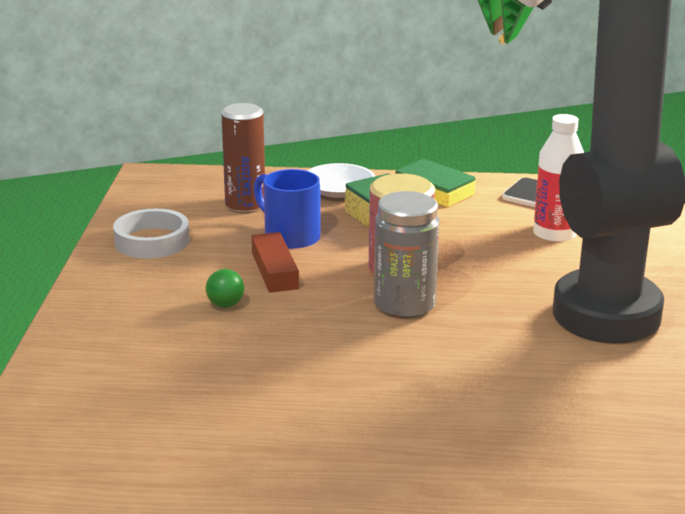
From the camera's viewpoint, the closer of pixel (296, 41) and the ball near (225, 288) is the ball near (225, 288).
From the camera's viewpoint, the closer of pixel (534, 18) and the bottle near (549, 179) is the bottle near (549, 179).
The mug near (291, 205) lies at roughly 1.45 metres from the camera.
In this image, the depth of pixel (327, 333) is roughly 1.29 metres.
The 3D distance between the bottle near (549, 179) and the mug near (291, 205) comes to 0.31 metres.
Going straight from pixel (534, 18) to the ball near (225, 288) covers 3.20 metres.
